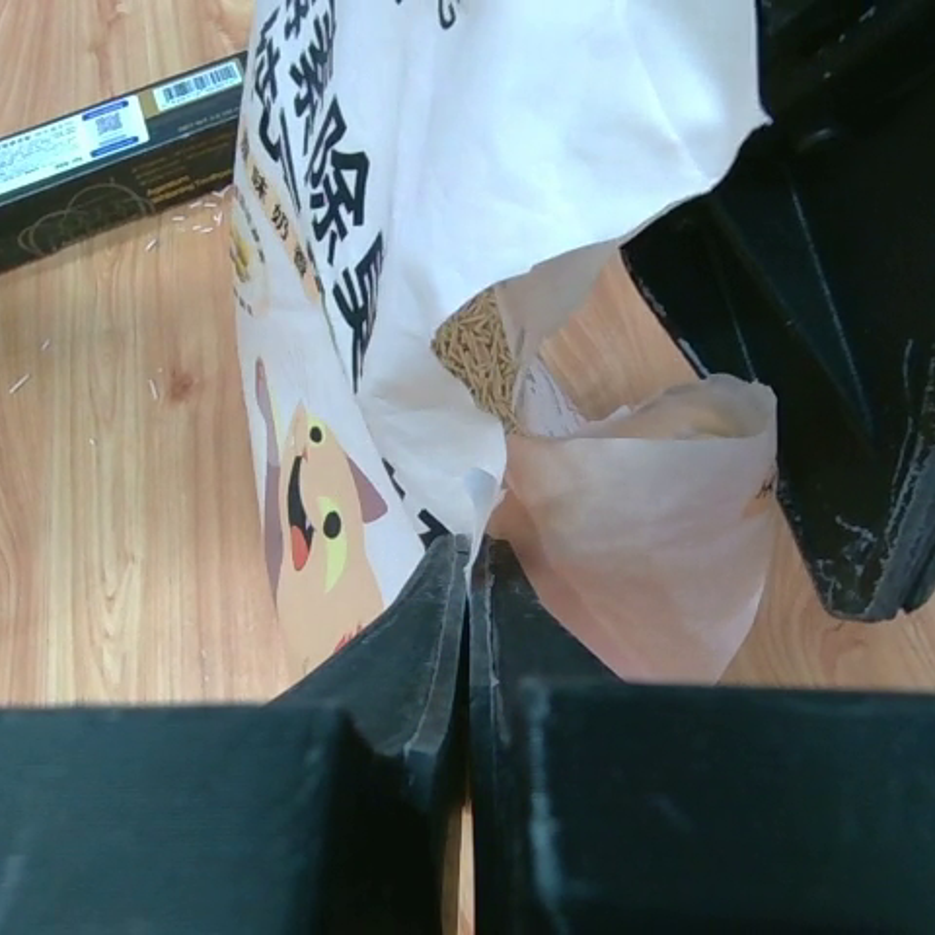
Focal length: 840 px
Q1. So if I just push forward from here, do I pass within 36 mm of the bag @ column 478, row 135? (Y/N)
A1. N

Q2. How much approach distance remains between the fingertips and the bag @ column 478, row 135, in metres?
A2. 0.010 m

